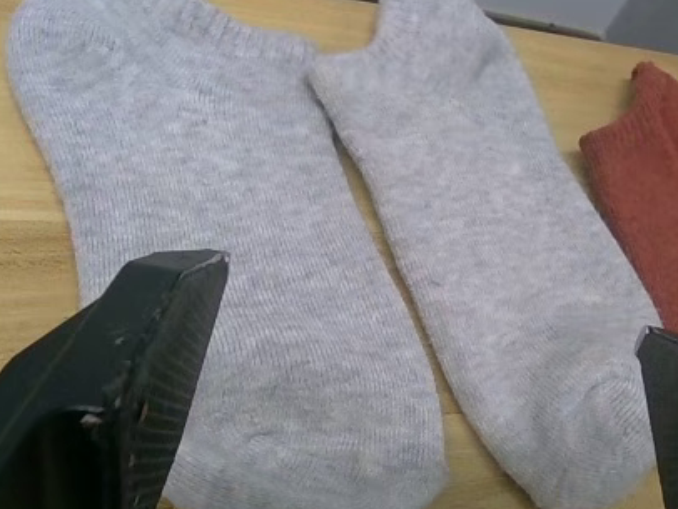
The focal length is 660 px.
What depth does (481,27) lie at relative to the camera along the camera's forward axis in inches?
9.17

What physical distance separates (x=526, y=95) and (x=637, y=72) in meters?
0.064

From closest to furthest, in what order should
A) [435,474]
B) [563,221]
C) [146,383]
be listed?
1. [146,383]
2. [435,474]
3. [563,221]

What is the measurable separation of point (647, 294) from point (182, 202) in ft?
0.467

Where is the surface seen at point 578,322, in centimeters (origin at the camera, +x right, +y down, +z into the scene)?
(7.2, 2.1, 18.9)

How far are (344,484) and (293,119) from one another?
114 millimetres

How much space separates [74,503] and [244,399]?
9.7 centimetres

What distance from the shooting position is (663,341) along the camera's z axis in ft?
0.306

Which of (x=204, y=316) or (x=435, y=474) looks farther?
(x=435, y=474)

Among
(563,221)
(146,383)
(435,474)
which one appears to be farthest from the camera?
(563,221)

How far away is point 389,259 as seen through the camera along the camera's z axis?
0.659ft

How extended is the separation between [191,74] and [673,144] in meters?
0.188

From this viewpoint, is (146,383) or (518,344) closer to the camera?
(146,383)

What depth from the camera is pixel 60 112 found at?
19.1 cm

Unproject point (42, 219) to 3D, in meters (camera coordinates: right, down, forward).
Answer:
(-0.083, -0.010, 0.191)

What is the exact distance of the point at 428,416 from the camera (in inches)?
6.53

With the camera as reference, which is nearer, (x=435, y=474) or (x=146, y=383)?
(x=146, y=383)

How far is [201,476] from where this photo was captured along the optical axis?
14.8 centimetres

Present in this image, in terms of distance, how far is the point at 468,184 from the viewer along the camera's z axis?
0.215 m

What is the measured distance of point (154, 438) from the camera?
0.244ft

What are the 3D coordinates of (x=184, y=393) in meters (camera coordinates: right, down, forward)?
(-0.019, 0.018, 0.084)

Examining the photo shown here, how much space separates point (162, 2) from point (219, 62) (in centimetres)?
2.5

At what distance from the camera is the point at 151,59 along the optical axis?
20.3 centimetres
